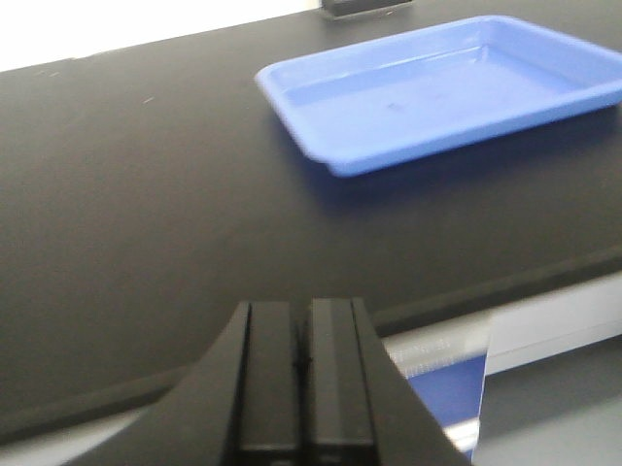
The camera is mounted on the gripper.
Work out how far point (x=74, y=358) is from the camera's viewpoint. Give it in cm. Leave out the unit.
29.2

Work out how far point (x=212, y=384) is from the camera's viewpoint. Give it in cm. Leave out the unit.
8.1

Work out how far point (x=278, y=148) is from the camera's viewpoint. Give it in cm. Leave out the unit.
46.6

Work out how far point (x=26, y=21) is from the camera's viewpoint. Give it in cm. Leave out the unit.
79.2

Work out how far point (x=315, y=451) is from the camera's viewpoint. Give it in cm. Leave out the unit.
7.1

